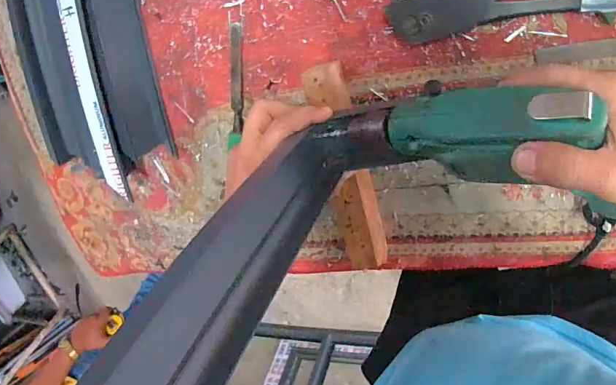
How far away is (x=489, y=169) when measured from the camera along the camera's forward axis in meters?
0.255

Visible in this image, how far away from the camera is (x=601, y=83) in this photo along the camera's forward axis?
21.3 centimetres

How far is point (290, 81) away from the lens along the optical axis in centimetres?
43.1

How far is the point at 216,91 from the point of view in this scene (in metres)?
0.466

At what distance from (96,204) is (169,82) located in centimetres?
25.8

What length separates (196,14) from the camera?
0.429 meters

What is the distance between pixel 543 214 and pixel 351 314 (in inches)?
49.89

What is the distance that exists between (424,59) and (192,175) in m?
0.301

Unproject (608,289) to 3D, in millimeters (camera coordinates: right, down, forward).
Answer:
(398, 119, 485)

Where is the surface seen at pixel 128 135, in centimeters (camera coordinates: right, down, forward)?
(-20.4, -6.8, 47.9)

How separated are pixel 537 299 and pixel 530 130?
0.385 m

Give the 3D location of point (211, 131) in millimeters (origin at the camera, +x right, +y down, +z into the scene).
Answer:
(-108, -69, 493)

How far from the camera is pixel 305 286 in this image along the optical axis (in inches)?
62.76

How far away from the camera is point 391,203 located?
0.458 meters

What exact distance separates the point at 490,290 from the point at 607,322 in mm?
172

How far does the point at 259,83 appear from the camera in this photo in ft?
1.448

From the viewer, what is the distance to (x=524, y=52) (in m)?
0.339
